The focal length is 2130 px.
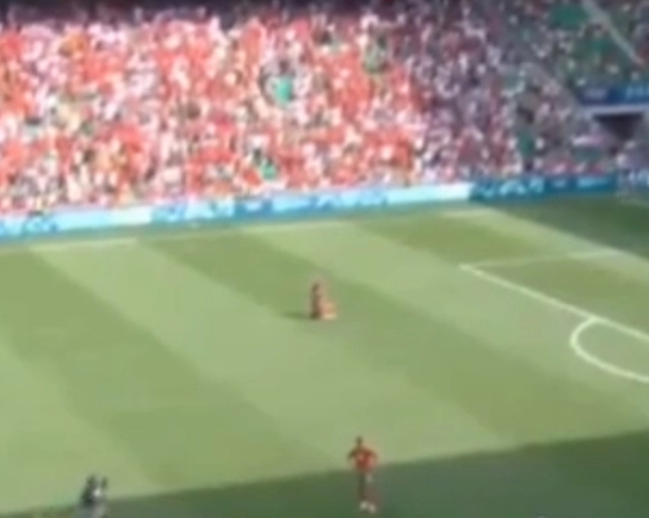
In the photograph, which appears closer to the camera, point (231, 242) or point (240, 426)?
point (240, 426)

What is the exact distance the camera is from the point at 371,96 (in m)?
61.8

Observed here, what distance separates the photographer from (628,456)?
104 ft

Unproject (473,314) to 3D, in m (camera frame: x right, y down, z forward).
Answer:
(2.97, 1.10, 42.62)

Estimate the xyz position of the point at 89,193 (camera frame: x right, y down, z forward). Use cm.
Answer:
(-630, -176, 5704)

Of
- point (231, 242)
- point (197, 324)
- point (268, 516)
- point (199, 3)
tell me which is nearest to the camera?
point (268, 516)

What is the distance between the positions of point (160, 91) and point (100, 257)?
10558mm

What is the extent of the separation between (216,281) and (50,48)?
16159 mm

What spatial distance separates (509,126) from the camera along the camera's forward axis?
61384 mm

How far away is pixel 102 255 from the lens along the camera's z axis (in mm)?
51259

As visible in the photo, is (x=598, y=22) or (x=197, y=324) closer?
(x=197, y=324)

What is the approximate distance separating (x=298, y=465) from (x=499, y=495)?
134 inches

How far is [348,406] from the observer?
3514 centimetres

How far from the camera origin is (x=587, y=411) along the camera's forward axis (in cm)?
3449

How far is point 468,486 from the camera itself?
99.3ft

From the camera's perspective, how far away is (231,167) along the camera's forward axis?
5846 cm

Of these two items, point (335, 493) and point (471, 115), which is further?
point (471, 115)

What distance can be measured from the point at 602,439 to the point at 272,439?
510cm

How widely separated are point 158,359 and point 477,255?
12627 millimetres

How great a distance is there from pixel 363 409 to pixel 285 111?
26.6 meters

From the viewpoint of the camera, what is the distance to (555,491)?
29909 millimetres

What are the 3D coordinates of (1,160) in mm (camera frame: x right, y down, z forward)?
(-8695, -2639, 57189)

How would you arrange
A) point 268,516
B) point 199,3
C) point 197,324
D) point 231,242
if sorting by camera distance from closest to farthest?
1. point 268,516
2. point 197,324
3. point 231,242
4. point 199,3
